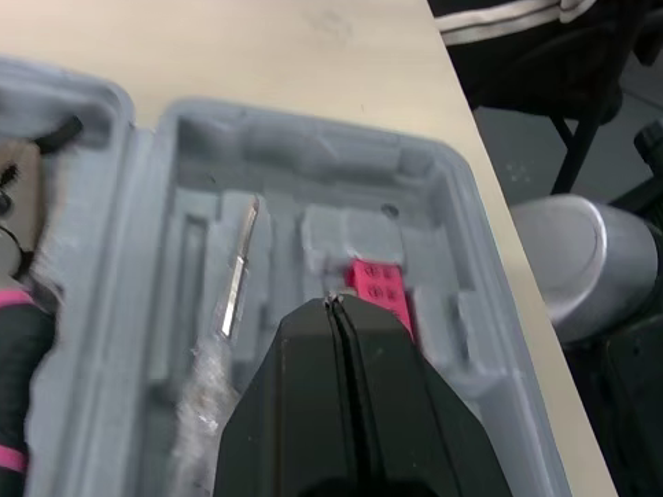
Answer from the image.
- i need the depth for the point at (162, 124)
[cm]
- about 17.8 cm
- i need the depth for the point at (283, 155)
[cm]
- about 19.1 cm
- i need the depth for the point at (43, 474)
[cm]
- about 10.7 cm
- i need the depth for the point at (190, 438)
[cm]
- about 11.6 cm
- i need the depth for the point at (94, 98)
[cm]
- about 17.9 cm
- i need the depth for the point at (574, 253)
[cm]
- about 33.3 cm
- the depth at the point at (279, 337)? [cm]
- about 7.7 cm
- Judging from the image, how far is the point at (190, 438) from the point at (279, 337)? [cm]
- about 5.4 cm
